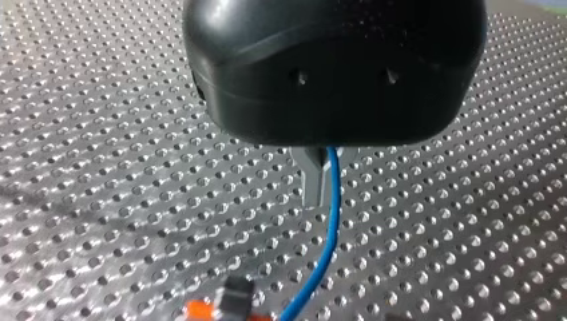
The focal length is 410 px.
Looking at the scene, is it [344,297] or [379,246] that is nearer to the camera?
[344,297]

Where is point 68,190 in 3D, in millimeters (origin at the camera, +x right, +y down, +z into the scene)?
(-152, 15, 285)

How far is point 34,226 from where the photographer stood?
263mm

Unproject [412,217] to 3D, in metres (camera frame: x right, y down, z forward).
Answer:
(0.093, 0.035, 0.302)

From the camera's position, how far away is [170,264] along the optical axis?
0.255 metres

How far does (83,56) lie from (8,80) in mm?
69

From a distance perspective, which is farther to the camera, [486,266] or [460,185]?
[460,185]

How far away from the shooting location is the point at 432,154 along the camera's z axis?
1.155 feet

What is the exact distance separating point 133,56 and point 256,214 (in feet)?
0.747

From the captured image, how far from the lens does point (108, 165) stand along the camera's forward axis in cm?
30.5

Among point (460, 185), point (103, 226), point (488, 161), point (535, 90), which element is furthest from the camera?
point (535, 90)

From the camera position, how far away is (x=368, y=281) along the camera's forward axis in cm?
26.2

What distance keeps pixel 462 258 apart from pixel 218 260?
0.543 feet

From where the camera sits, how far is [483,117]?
39.8 centimetres

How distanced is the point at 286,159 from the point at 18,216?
19.1 centimetres

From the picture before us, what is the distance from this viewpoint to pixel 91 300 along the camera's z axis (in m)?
0.234

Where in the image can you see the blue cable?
[329, 226]

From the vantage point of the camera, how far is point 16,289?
23.3 cm
